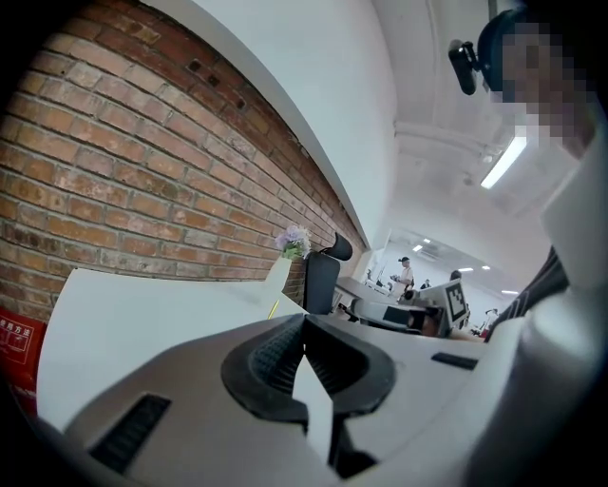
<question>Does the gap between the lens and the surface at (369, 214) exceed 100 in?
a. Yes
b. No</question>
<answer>b</answer>
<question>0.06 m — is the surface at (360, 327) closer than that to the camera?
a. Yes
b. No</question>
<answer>b</answer>
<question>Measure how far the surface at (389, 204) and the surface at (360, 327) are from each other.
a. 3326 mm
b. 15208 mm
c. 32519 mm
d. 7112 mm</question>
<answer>a</answer>
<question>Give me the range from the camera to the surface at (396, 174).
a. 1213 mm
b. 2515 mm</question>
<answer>b</answer>
